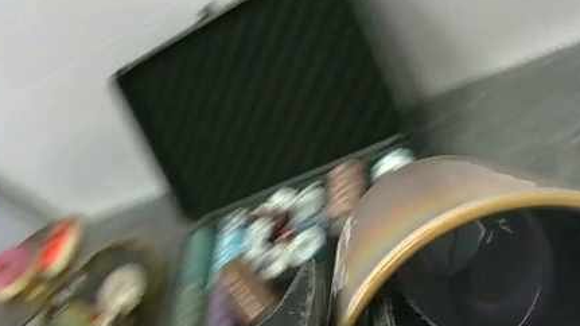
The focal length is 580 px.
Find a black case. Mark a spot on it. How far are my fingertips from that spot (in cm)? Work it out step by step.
Where the fingertips would meet: at (350, 274), depth: about 15.0 cm
Black case: at (265, 99), depth: about 67.3 cm
Ahead = object depth - fingertip depth = 67.3 - 15.0 = 52.3 cm
Right of the fingertips: about -10.3 cm
Down from the fingertips: about -14.4 cm
Straight-line distance = sqrt(ahead^2 + right^2 + down^2) = sqrt(52.3^2 + (-10.3)^2 + (-14.4)^2) = 55.2 cm
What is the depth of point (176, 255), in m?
0.820
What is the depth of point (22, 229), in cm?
101.1
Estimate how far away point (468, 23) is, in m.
0.660
